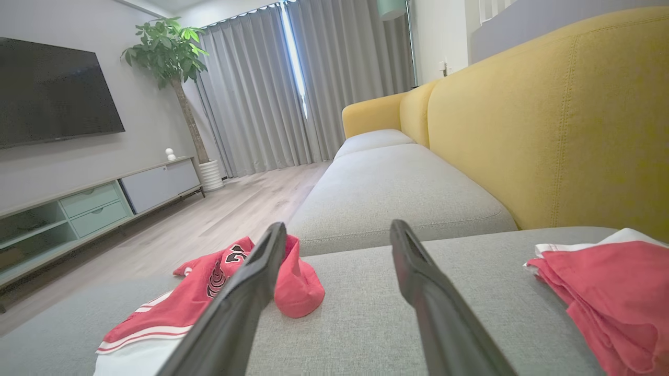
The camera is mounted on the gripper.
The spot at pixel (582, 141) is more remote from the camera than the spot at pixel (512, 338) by 0.7 ft.
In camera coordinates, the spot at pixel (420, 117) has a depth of 5.1 ft.
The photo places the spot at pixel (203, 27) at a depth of 10.7 ft.
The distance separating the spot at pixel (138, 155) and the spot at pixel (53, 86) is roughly 2.8 ft.
